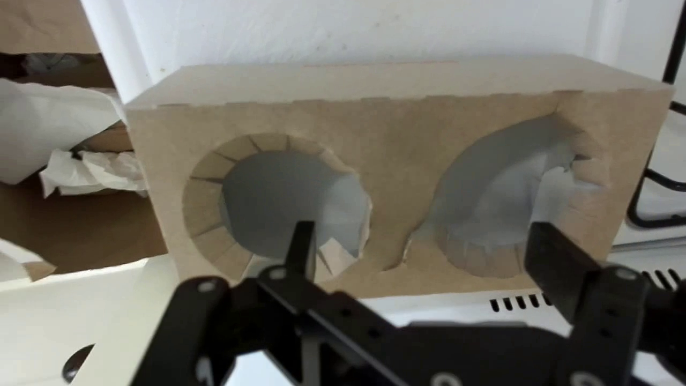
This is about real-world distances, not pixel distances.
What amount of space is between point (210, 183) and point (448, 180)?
0.103 meters

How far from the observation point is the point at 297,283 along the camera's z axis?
11.0cm

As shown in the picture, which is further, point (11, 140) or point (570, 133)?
point (11, 140)

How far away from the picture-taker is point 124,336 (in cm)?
45.0

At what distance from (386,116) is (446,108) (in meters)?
0.023

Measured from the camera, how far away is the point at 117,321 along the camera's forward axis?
1.554 feet

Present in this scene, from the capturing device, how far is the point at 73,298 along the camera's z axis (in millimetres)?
746

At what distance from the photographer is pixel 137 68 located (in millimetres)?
215

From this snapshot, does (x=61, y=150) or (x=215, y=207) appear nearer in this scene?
(x=215, y=207)

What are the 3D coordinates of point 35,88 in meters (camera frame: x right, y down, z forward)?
(-0.298, -0.102, 0.378)

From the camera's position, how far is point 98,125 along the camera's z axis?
43.7 centimetres

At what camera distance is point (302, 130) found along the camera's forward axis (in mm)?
153

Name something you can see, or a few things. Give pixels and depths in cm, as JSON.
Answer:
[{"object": "brown paper bag", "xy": [80, 225], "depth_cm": 48.3}, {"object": "cutting board", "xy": [365, 26], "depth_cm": 20.9}]

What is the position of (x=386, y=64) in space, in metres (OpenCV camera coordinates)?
(0.023, -0.073, 0.220)

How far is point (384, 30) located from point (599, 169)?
0.125m

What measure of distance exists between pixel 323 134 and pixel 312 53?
0.266ft

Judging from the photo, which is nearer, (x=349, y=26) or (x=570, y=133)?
(x=570, y=133)

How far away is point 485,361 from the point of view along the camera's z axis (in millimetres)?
84
